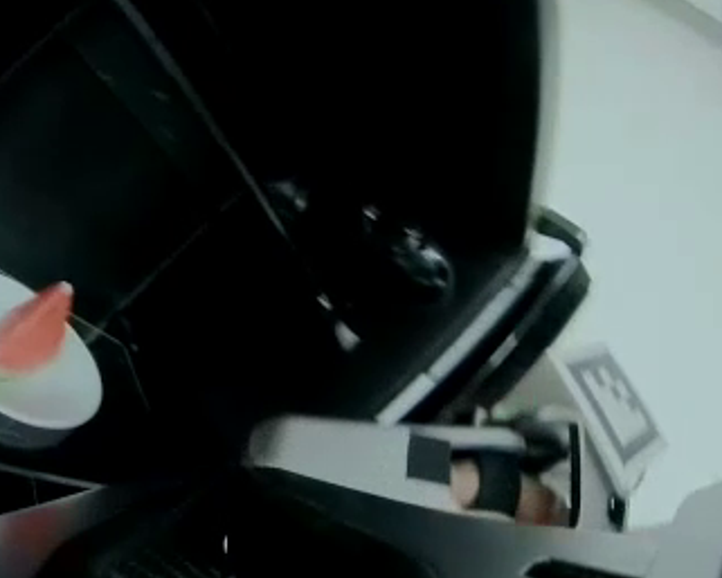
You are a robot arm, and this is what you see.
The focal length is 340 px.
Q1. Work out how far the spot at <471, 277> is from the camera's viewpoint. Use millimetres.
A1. around 302 millimetres

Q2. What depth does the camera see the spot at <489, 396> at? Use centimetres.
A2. around 28.7 centimetres

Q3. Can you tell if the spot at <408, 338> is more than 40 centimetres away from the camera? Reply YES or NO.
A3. NO

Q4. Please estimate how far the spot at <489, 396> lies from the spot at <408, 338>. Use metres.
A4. around 0.083 metres

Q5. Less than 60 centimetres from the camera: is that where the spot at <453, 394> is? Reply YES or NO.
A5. YES

